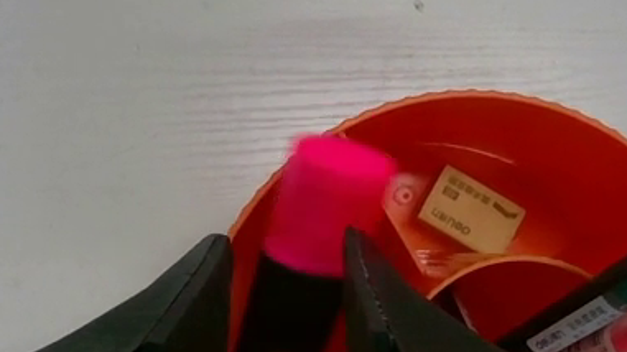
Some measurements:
If the robot was trying to centre the round orange tub near x=596, y=194, did its aim overshoot to the left?
=> Yes
Which thirds line could the round orange tub near x=596, y=194 reach without crossing the centre of the frame: right or left?
=> Right
